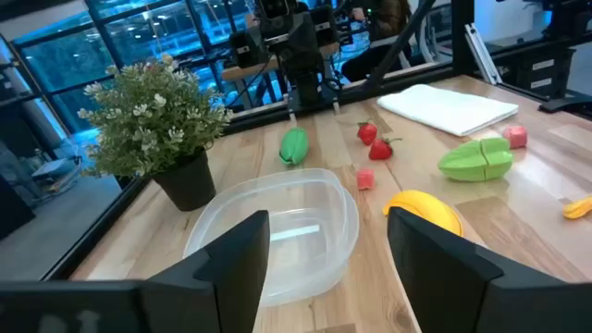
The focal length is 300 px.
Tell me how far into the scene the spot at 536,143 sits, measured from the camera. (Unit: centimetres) about 38.6 cm
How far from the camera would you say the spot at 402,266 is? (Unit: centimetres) about 9.2 cm
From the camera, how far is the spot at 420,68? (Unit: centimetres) about 76.6 cm
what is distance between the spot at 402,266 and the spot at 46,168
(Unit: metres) about 4.897 m
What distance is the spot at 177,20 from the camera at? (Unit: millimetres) about 3587 mm
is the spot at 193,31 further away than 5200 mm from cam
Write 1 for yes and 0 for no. 0
